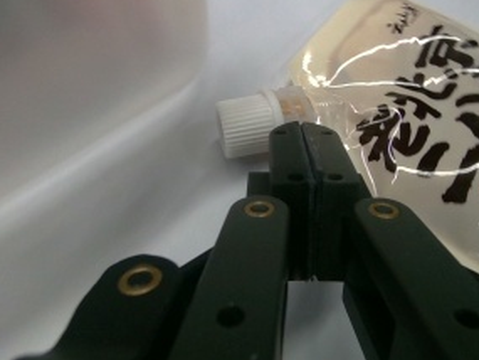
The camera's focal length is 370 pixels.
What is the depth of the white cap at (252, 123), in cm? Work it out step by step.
Physical size ≈ 1.7 cm
Endpoints: (221, 129), (282, 118)
Apparent size = sqrt((282 - 221)^2 + (129 - 118)^2) = 62 px
Distance = focal length * physical size / apparent size = 370 * 1.7 / 62 = 10.1 cm
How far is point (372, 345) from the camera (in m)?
0.07
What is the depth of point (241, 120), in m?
0.10
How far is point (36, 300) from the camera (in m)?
0.10
